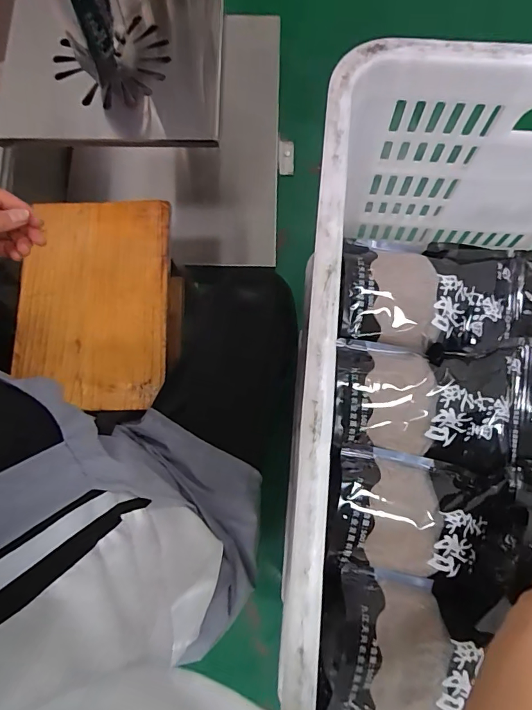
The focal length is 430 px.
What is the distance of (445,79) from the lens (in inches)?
12.94

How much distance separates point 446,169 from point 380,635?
0.451m

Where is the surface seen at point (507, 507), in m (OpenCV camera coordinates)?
(0.252, 0.160, 0.436)

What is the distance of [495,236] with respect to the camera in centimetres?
53.0

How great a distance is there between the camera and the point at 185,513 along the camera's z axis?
1.343 feet

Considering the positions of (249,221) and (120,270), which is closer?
(120,270)

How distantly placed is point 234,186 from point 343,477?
0.762 metres

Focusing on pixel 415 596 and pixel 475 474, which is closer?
pixel 415 596

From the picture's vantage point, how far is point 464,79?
326 millimetres

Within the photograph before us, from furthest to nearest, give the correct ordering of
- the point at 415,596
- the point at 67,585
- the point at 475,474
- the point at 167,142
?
the point at 167,142, the point at 475,474, the point at 415,596, the point at 67,585

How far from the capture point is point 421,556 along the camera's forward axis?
1.371 feet

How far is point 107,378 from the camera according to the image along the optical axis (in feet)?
1.918

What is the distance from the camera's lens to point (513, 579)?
41.6 cm

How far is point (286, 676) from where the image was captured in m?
0.219

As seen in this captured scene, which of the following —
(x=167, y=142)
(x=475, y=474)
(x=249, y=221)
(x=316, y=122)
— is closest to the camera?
(x=475, y=474)

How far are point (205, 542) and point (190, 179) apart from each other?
33.16 inches

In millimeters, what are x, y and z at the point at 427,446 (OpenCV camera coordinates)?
(174, 98, 452)

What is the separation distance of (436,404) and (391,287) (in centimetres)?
13.9

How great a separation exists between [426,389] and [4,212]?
0.439 meters

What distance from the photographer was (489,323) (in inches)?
19.95

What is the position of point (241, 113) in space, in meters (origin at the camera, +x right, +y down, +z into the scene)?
(-0.060, -0.596, 1.073)

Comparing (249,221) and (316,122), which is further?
(316,122)

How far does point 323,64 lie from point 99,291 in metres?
0.999
